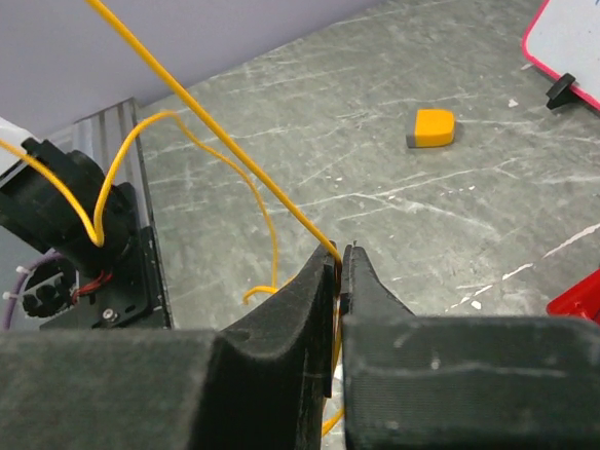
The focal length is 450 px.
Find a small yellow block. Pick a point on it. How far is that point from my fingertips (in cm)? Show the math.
Where the fingertips would meet: at (344, 257), depth ≈ 14.9 cm
Small yellow block: at (430, 130), depth ≈ 48.9 cm
Ahead = object depth - fingertip depth = 48.9 - 14.9 = 34.0 cm
Right of the fingertips ≈ 8.2 cm
Down from the fingertips ≈ -9.6 cm
Straight-line distance = sqrt(ahead^2 + right^2 + down^2) = sqrt(34.0^2 + 8.2^2 + (-9.6)^2) = 36.3 cm
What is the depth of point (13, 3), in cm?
53.9
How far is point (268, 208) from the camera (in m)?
0.493
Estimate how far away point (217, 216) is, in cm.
50.1
